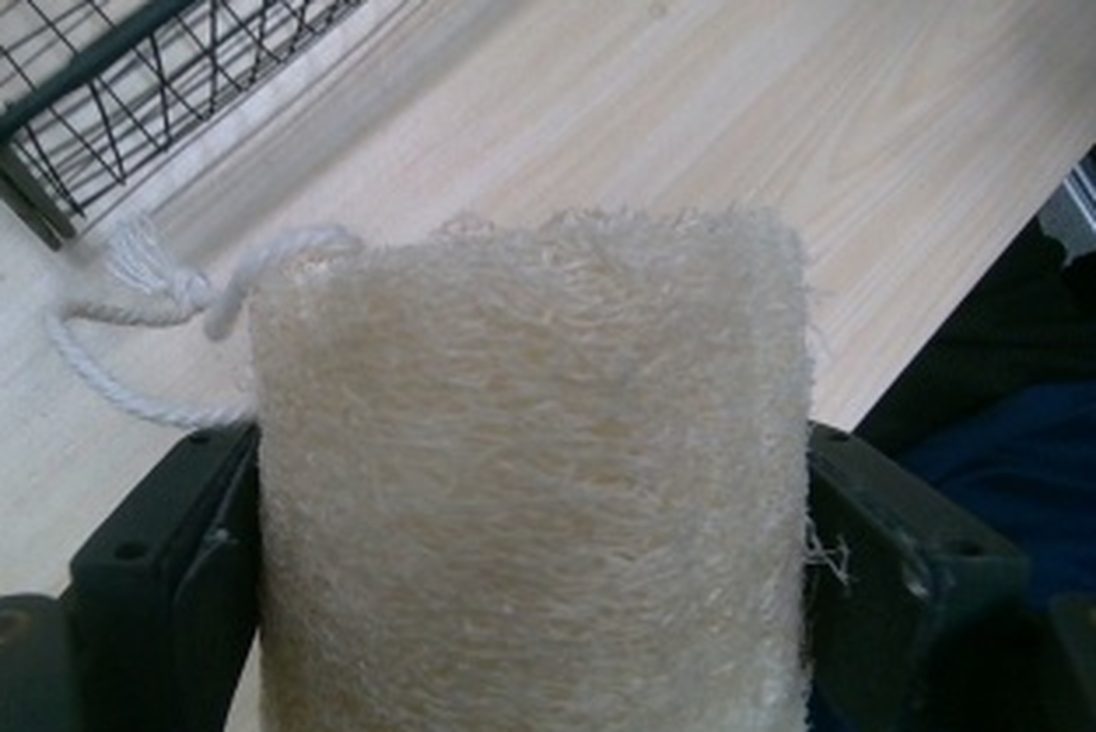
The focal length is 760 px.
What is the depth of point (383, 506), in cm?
6.9
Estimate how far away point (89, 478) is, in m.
0.192
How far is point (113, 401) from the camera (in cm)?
19.2
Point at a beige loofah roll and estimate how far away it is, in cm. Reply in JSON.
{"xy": [537, 387], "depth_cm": 6.4}
